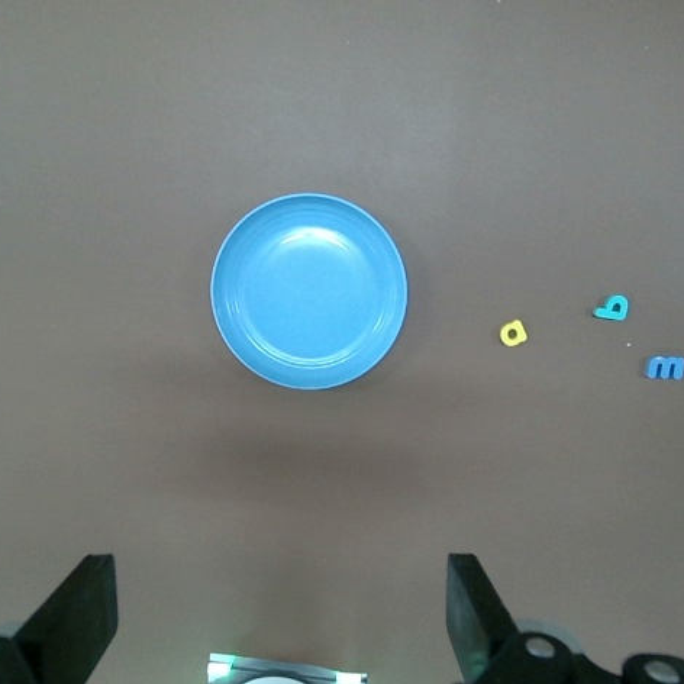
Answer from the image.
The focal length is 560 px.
<question>The gripper tips — how far from the blue plate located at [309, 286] (centimetres)? Round it. Answer in JSON.</question>
<answer>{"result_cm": 44}</answer>
